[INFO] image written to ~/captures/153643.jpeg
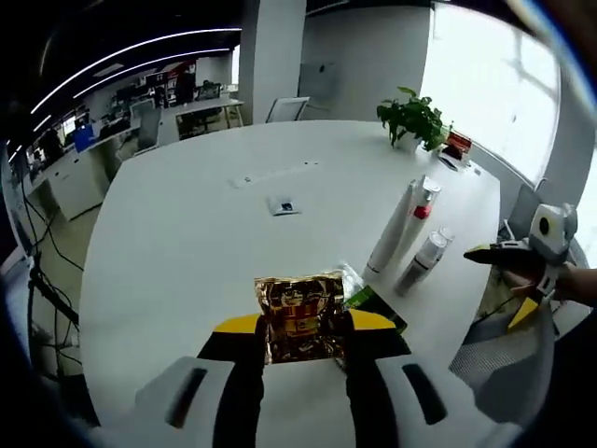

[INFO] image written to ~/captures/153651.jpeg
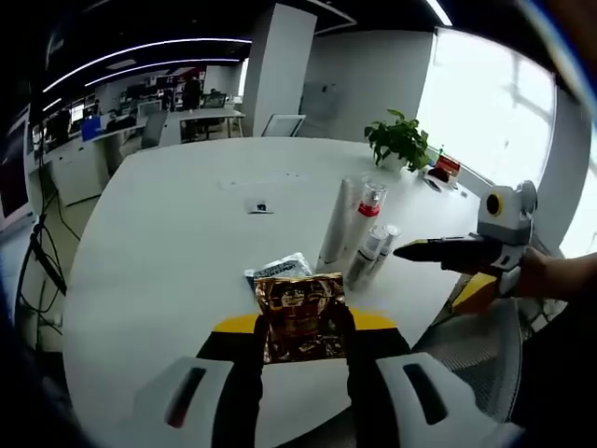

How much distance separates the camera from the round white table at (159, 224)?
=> 36.9 cm
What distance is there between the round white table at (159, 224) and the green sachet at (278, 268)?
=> 30.2 cm
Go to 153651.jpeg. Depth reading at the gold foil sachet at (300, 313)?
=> 12.4 cm
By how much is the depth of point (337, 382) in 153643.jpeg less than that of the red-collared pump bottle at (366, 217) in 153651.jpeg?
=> 12.5 cm
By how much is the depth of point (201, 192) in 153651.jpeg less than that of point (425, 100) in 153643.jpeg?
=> 26.7 cm
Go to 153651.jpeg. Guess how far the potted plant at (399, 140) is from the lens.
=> 84.5 cm
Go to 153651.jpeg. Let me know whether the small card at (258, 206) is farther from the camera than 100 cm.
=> no
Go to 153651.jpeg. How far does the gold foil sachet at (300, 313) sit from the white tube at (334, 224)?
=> 17.9 cm
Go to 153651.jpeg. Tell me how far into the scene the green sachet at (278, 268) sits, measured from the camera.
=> 34.1 cm
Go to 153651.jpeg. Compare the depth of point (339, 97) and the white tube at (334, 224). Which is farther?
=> point (339, 97)
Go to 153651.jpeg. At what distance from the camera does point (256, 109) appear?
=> 244.4 cm
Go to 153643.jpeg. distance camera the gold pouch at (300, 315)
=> 11.7 cm
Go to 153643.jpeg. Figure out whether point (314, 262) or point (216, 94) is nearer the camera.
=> point (314, 262)
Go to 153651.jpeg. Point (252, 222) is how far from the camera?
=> 43.7 cm
